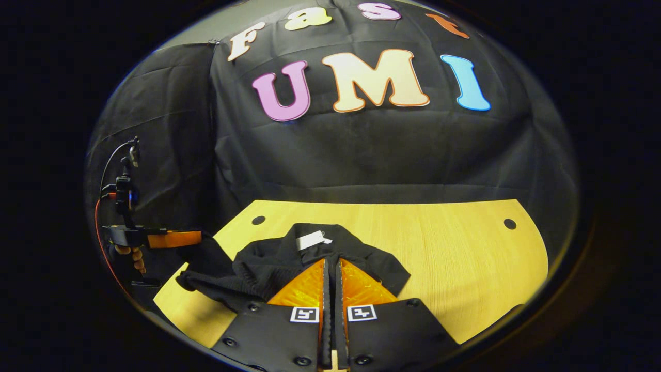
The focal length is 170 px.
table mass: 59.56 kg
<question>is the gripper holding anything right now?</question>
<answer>It doesn't clearly have hold of anything; its fingers are right at the dark garment, but contact is hard to confirm.</answer>
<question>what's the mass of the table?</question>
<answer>The table's mass is 59.56 kg.</answer>
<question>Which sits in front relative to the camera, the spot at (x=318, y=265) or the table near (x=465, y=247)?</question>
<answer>the spot at (x=318, y=265)</answer>
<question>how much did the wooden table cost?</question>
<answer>Can't tell from the photo.</answer>
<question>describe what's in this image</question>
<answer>A fisheye view from a gripper shows a dark piece of clothing on a light wood table, with colourful letters on a black cloth backdrop and another device off to the left.</answer>
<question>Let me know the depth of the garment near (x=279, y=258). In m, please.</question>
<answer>around 0.388 meters</answer>
